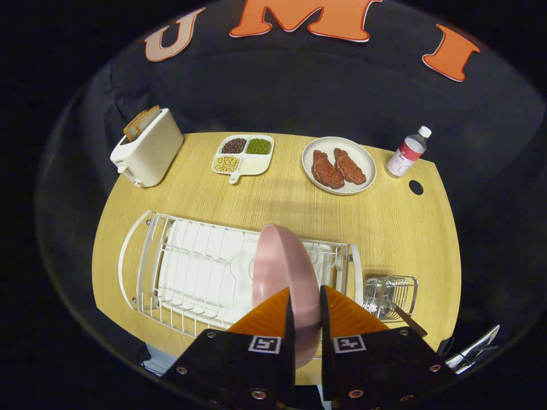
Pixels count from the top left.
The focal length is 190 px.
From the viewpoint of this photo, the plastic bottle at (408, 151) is 33 centimeters away.
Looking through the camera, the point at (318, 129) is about 54 centimeters away.
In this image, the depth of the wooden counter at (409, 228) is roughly 35 centimeters.
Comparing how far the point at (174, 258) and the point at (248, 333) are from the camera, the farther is the point at (174, 258).
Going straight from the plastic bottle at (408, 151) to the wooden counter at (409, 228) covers 21 centimeters.
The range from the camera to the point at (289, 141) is 50 centimeters.
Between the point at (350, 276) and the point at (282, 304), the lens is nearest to the point at (282, 304).
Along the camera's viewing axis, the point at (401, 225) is 35 centimeters out.
